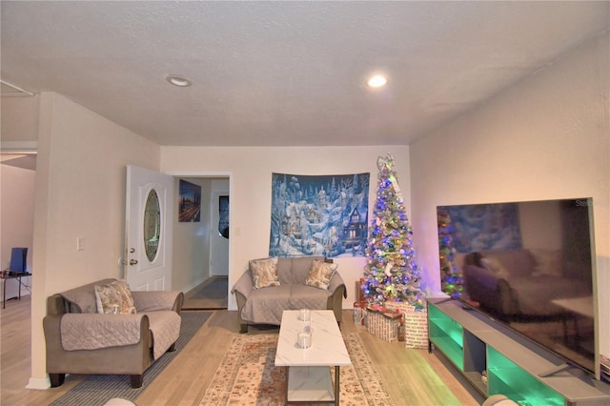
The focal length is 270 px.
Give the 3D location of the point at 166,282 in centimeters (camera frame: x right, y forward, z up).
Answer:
(-205, 399, -117)

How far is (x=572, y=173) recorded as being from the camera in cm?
176

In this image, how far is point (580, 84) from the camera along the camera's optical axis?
171cm

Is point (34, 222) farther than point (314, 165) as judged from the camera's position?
No

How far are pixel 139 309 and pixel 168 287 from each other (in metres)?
1.16

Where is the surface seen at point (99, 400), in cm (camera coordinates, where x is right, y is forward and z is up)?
(-165, 216, -158)

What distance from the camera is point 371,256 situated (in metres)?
3.80

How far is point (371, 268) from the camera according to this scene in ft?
12.2

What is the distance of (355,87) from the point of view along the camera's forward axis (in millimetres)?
2291

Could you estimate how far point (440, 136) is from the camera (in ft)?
11.2

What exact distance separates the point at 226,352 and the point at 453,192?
10.2 ft

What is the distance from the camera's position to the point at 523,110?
7.02ft

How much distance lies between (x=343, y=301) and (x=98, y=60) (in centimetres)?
411

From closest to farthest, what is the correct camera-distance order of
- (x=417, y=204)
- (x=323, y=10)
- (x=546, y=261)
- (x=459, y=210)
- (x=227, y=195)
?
(x=323, y=10) < (x=546, y=261) < (x=459, y=210) < (x=417, y=204) < (x=227, y=195)

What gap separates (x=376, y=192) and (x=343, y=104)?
1.83 meters

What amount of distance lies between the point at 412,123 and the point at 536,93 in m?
1.33

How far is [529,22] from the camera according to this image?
1500 mm

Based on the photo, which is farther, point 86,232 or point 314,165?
point 314,165

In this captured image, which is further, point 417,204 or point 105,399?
point 417,204

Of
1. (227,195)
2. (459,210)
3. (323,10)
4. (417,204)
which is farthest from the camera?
(227,195)

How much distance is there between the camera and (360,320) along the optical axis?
143 inches

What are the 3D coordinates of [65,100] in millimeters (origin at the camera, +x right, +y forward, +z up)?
(-2235, 2520, 955)

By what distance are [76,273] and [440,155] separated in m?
4.21
